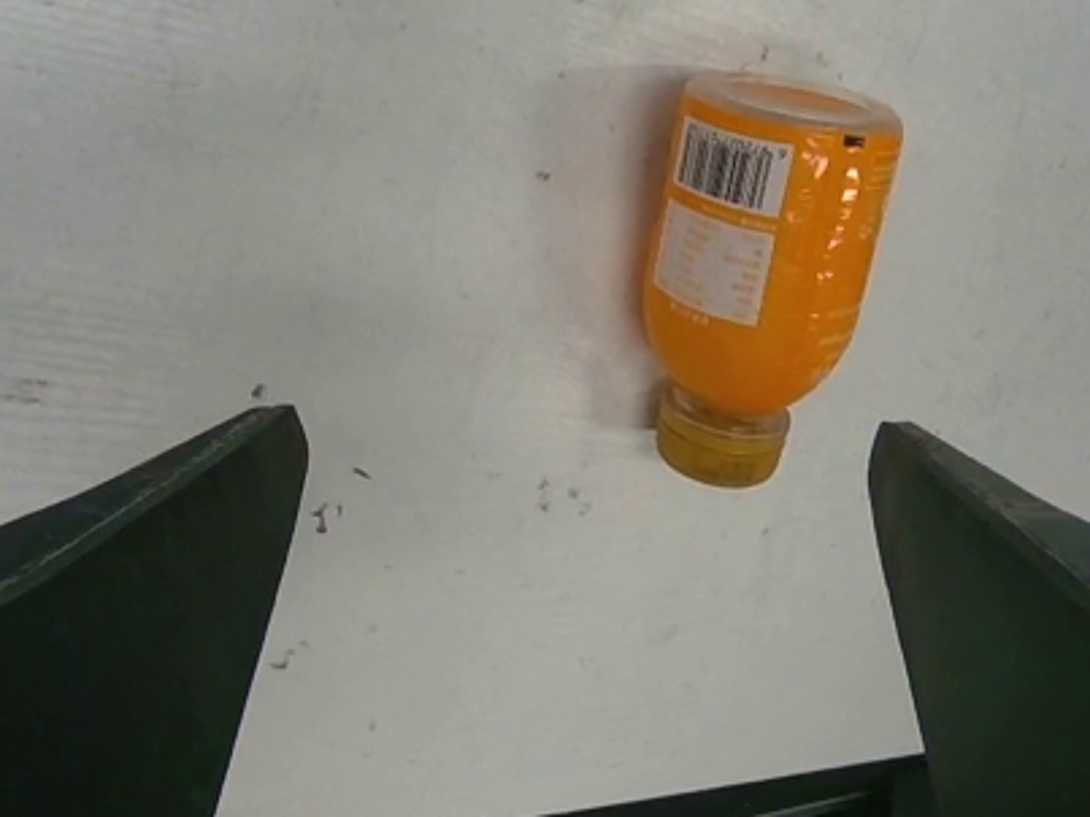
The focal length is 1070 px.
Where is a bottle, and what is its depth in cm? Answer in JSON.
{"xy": [780, 169], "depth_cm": 27.3}
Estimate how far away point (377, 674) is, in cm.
31.4
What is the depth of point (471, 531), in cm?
31.9
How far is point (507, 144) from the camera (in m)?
0.29
